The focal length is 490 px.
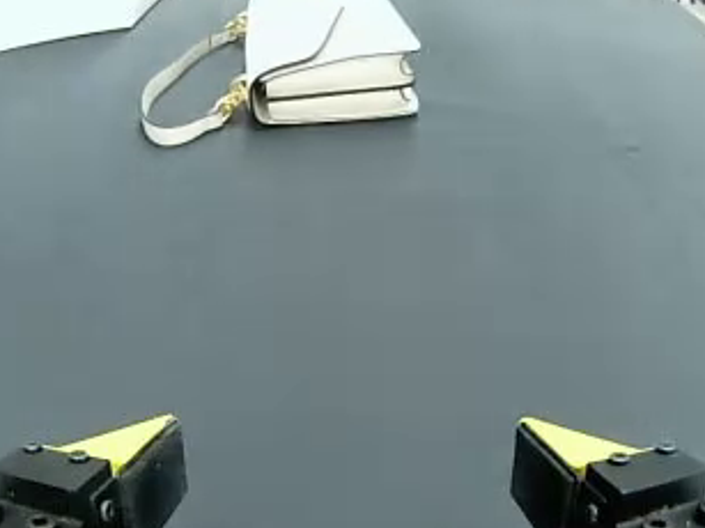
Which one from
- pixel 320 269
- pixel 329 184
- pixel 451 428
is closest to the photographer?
pixel 451 428

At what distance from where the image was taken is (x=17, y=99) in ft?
1.414

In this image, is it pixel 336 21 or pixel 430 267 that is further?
pixel 336 21

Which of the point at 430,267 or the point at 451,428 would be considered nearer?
the point at 451,428

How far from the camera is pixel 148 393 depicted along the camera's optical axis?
233 millimetres

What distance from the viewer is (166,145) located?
14.48 inches

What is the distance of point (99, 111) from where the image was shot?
40.6cm

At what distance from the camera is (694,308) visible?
0.278m

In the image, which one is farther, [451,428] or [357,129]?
[357,129]

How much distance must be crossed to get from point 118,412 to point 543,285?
25.7cm

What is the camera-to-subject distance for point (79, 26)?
505 mm

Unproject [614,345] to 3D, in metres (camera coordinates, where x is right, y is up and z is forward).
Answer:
(0.157, -0.049, 0.260)

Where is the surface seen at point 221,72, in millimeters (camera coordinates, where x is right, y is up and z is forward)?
(-130, 192, 448)

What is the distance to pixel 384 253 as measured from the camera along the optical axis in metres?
0.300

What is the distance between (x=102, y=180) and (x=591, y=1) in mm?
795

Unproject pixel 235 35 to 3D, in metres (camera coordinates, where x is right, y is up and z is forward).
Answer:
(-0.132, 0.259, 0.499)

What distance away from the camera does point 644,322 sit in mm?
271

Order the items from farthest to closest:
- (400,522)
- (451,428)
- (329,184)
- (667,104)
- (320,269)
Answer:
(667,104), (329,184), (320,269), (451,428), (400,522)

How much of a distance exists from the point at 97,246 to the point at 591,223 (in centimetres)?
34.8

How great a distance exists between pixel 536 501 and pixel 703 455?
0.206m

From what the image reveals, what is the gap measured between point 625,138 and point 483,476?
0.353m

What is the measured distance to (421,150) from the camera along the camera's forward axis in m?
0.369

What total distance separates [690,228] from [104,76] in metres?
0.587
